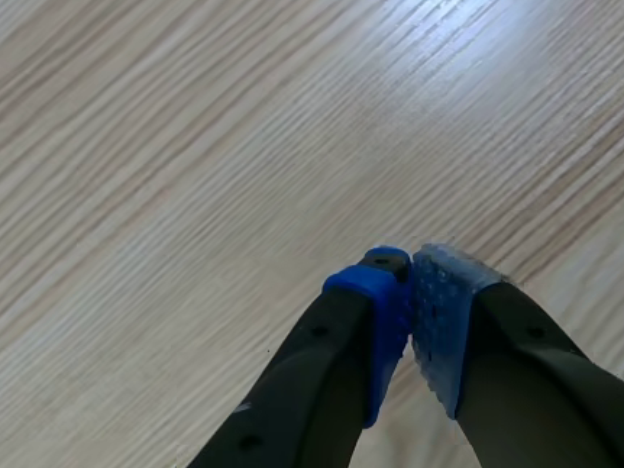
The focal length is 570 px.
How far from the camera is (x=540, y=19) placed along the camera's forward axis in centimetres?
15.1

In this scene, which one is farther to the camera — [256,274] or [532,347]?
[256,274]

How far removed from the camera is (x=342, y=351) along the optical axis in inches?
3.10

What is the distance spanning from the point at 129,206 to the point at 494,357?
0.13m

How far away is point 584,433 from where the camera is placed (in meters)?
0.06

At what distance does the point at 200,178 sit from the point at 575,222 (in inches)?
4.15

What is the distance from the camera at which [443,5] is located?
0.16 metres

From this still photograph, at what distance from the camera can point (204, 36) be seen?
17.7 cm

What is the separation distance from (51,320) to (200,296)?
0.158ft

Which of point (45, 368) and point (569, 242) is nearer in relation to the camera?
point (569, 242)

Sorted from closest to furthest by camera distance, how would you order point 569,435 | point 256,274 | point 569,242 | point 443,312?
point 569,435 → point 443,312 → point 569,242 → point 256,274

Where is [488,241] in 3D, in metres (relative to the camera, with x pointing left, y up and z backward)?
(-0.047, -0.002, -0.147)

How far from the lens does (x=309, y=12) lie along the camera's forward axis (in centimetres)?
16.9

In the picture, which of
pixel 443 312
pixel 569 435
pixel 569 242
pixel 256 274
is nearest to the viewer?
pixel 569 435

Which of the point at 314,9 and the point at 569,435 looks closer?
the point at 569,435

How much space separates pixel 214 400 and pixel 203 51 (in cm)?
10.3

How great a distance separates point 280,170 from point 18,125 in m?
0.09

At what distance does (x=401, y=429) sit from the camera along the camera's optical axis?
0.15m

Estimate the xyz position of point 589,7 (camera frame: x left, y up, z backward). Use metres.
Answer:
(-0.075, 0.061, -0.148)

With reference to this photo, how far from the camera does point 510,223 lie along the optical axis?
0.480 ft

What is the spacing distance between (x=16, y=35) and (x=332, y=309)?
16.3 cm

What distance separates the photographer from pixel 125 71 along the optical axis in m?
0.18

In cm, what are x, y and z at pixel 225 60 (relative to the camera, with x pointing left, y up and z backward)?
(2.5, 5.2, -17.4)
